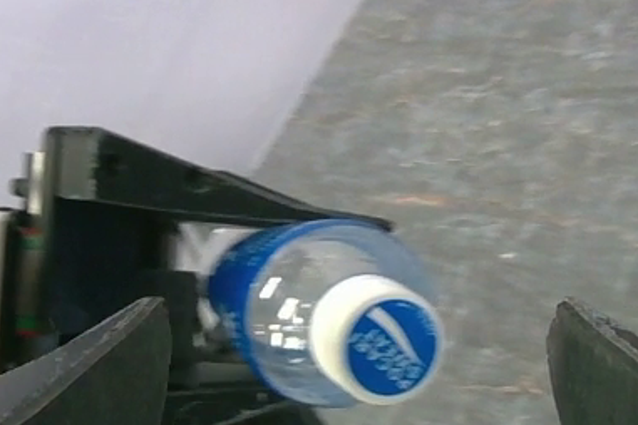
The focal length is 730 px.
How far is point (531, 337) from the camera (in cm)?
38.8
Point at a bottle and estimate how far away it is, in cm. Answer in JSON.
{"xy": [337, 343], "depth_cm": 17.5}
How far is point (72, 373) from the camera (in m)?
0.101
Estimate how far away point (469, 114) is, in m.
0.510
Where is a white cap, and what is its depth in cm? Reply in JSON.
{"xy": [377, 328], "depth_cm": 17.6}
